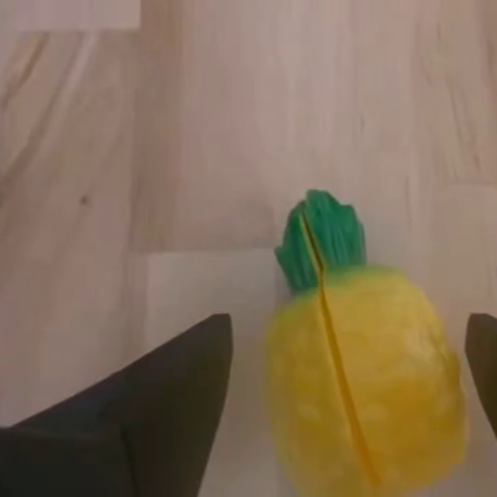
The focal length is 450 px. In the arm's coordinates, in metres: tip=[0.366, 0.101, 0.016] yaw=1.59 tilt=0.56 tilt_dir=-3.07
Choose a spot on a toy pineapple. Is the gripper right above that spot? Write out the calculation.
Toy pineapple: at (365, 388)
Where the gripper would land: (356, 326)
Gap right in the picture ≈ 0.001 m
Gap up in the picture ≈ -0.013 m
Picture right, in the arm's axes = (cos(yaw), sin(yaw)) = (cos(1.59), sin(1.59)) = (-0.019, 1.000)
Picture up, in the arm's axes = (-sin(yaw), cos(yaw)) = (-1.000, -0.019)
Move = gap right * picture right + gap up * picture up = 0.001 * (-0.019, 1.000) + (-0.013) * (-1.000, -0.019) = (0.013, 0.001) m
Target = tip + move = (0.366, 0.101) + (0.013, 0.001) = (0.379, 0.102) m
Length of the move = sqrt(0.013^2 + 0.001^2) = 0.013 m
Lined up (within 0.02 m)? 0.013 < 0.02, so yes
